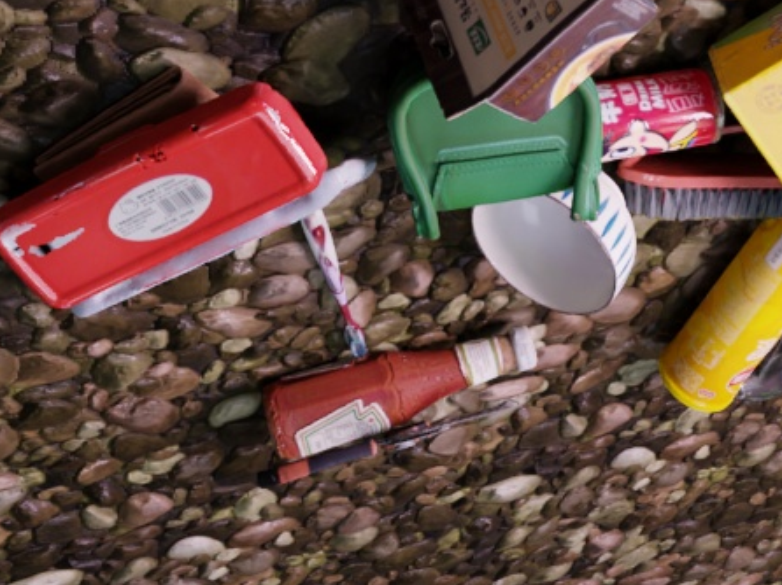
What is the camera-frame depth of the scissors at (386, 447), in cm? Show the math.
Edges: (258, 482), (518, 402)
Actual size across the line of sight ≈ 20.4 cm
Apparent size = √((518 - 258)² + (482 - 402)²) = 272 px
Focal length ≈ 1610 px
Distance = focal length · actual size / apparent size = 1610 · 20.4 / 272 = 120.8 cm
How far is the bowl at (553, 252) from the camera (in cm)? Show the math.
Edges: (473, 236), (636, 236)
Actual size across the line of sight ≈ 11.2 cm
Apparent size = 636 - 473 = 163 px
Distance = focal length · actual size / apparent size = 1610 · 11.2 / 163 = 110.6 cm
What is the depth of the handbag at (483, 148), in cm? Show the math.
Edges: (393, 152), (603, 152)
Actual size across the line of sight ≈ 13.0 cm
Apparent size = 603 - 393 = 210 px
Distance = focal length · actual size / apparent size = 1610 · 13.0 / 210 = 99.7 cm
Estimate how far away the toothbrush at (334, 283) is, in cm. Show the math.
Edges: (312, 211), (359, 359)
Actual size across the line of sight ≈ 11.0 cm
Apparent size = √((359 - 312)² + (359 - 211)²) = 155 px
Distance = focal length · actual size / apparent size = 1610 · 11.0 / 155 = 114.3 cm
